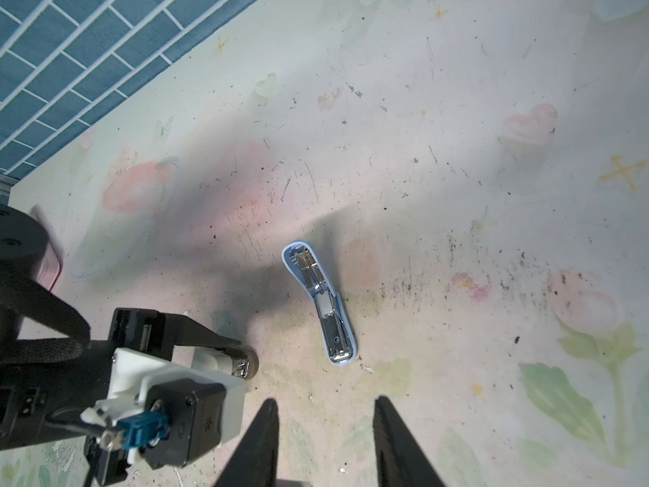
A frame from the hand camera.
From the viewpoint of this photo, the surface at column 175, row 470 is 28 cm away.
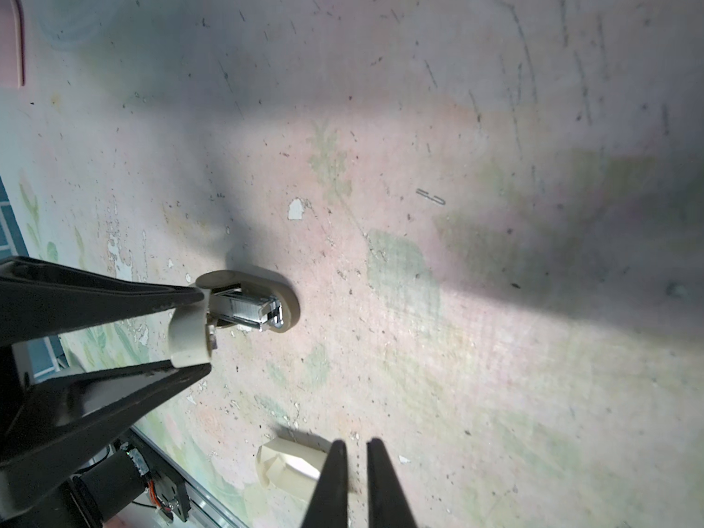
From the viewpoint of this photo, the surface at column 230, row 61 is 16 cm away.
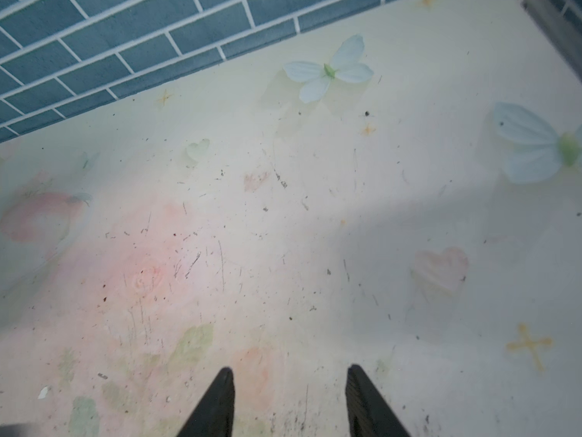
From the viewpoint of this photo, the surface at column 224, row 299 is 24 cm away.
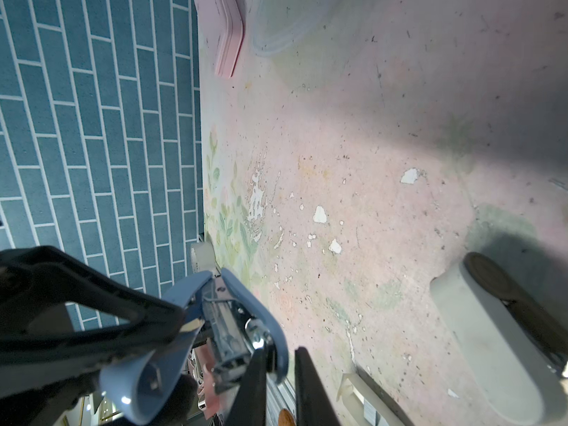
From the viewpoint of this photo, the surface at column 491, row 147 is 13 cm away.
